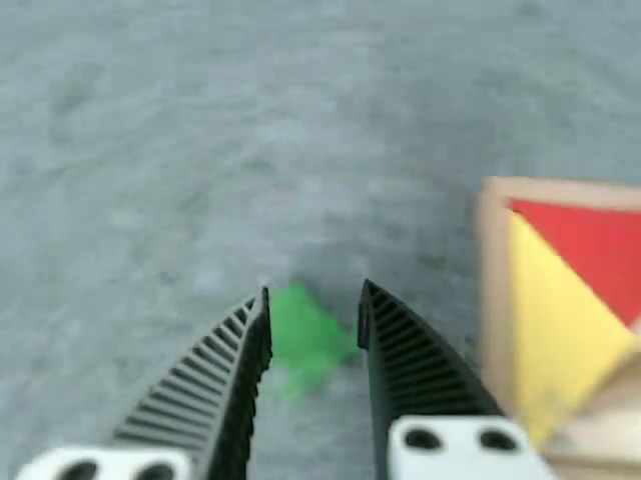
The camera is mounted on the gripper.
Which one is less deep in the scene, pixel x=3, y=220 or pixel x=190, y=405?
pixel x=190, y=405
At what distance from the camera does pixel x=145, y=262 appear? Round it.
7 in
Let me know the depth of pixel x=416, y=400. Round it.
3 in
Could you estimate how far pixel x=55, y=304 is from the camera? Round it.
7 in
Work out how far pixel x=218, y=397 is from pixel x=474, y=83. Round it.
6 in
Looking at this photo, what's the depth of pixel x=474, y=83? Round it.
7 in
